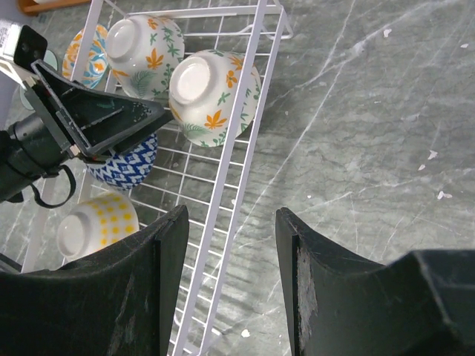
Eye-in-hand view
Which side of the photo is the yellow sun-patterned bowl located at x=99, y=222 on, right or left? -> left
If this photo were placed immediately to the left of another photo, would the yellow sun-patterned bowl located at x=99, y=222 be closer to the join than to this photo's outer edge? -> no
